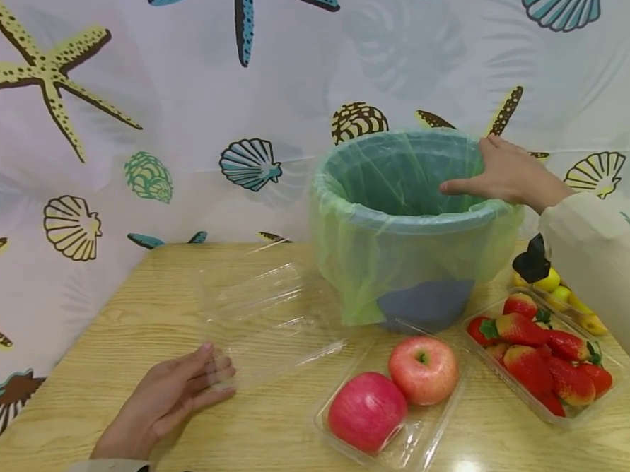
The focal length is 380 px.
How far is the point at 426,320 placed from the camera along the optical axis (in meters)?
0.481

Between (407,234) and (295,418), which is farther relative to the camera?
(295,418)

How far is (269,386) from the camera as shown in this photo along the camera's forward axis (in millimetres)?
479

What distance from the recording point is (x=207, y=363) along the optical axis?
44.9 cm

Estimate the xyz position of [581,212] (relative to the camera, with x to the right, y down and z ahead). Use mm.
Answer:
(200, -20, 252)

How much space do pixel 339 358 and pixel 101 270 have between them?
1.347 feet

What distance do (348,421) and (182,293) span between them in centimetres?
38.4

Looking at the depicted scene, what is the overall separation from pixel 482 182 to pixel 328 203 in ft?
0.495

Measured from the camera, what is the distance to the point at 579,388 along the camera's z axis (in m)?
0.349

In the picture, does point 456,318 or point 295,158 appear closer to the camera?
point 456,318

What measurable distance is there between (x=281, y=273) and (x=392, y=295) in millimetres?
240

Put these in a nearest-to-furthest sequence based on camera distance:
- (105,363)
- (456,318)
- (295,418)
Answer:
(295,418), (456,318), (105,363)

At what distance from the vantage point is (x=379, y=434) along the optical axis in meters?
0.349

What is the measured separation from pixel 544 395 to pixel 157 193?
2.123ft

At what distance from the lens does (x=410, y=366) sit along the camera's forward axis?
392 mm

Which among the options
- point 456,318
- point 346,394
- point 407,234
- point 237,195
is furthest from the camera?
point 237,195

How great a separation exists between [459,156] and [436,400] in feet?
1.087

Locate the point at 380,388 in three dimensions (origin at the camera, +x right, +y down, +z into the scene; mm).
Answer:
(66, 170, 371)

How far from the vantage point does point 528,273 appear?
1.050 ft

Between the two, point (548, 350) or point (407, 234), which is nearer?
point (407, 234)

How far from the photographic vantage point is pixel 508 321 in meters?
0.406

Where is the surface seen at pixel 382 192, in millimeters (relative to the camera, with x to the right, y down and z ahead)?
(96, -69, 524)

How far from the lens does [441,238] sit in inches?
13.21
